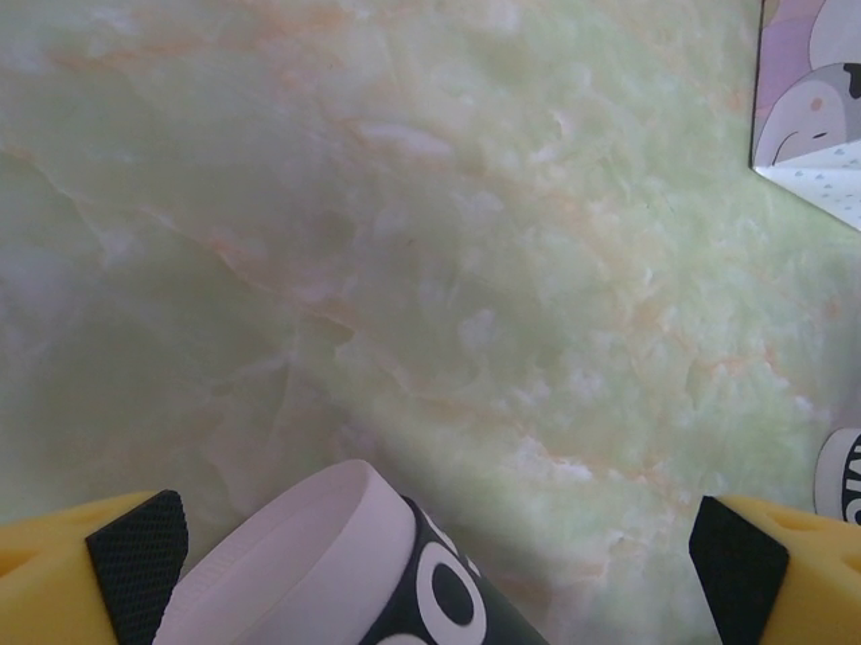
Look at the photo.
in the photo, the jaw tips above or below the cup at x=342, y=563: Above.
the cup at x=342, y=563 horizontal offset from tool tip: Left by 1.6 centimeters.
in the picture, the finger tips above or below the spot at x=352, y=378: Below.
